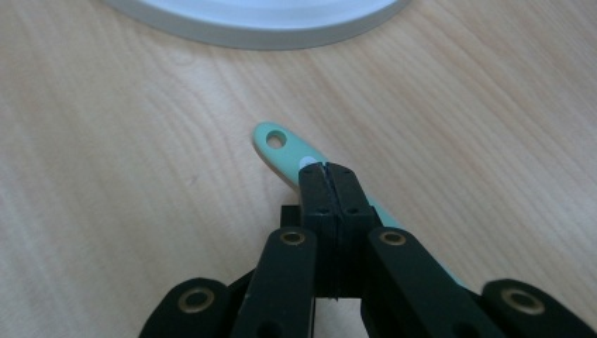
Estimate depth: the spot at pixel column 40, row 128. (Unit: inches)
about 4.2 inches

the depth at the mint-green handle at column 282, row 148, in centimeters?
about 11.4 centimeters

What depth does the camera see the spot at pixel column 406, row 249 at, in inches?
about 2.7 inches

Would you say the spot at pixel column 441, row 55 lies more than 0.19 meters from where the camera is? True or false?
false

